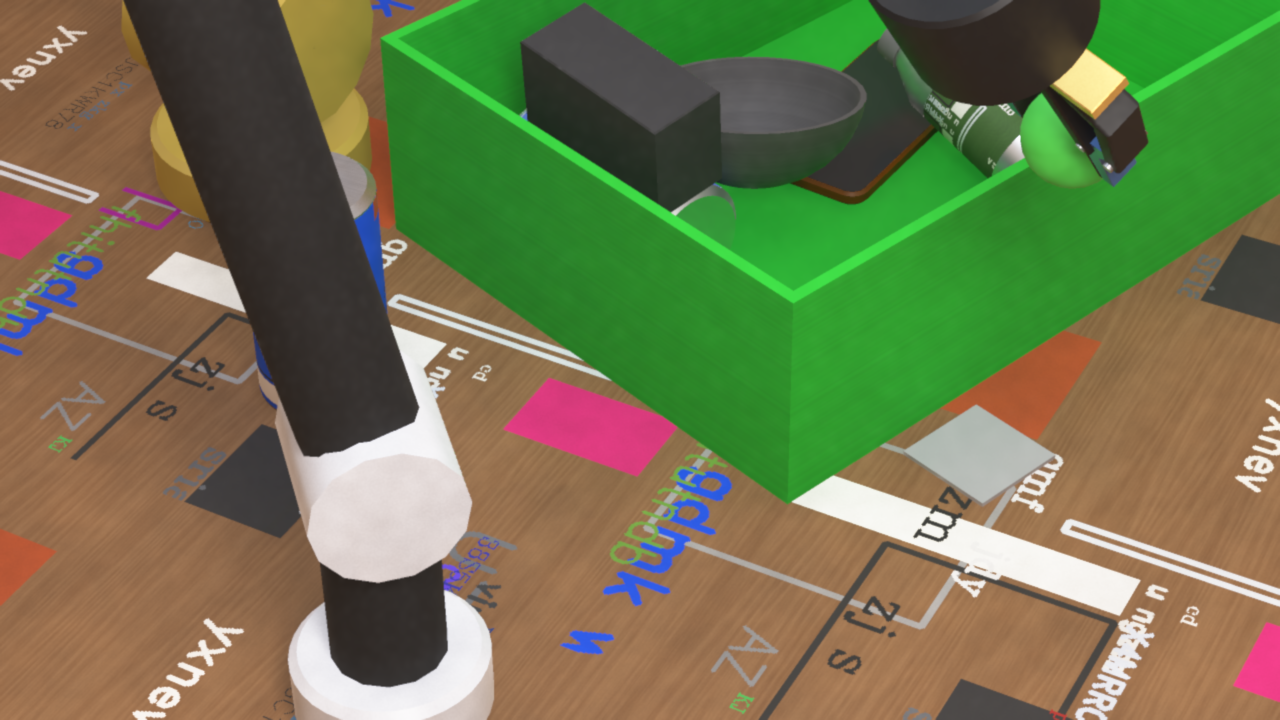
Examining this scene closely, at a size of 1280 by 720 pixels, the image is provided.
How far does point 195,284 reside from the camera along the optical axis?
4.773 ft

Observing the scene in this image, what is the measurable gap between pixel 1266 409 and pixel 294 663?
19.62 inches

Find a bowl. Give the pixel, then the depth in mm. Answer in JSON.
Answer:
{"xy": [780, 107], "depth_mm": 1495}

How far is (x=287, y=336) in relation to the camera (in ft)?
3.456

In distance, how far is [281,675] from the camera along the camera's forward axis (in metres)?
1.232

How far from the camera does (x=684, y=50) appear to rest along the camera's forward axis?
1.575 m

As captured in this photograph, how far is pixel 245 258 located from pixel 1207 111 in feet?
1.916

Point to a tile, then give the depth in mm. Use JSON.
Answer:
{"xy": [979, 455], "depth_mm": 1338}

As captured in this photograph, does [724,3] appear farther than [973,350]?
Yes

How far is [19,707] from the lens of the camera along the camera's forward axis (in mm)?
1218

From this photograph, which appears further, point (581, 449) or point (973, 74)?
point (581, 449)

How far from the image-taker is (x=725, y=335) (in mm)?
1293

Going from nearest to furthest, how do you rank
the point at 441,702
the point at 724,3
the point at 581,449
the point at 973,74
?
the point at 973,74 → the point at 441,702 → the point at 581,449 → the point at 724,3

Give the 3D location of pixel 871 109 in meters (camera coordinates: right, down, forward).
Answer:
(0.129, -0.140, 1.555)

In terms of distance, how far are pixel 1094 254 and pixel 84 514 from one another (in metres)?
0.514

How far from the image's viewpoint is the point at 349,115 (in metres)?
1.514

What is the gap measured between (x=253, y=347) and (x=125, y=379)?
66 millimetres

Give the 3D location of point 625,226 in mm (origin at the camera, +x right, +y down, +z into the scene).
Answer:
(-7, -63, 1318)

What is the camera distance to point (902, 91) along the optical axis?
1568mm
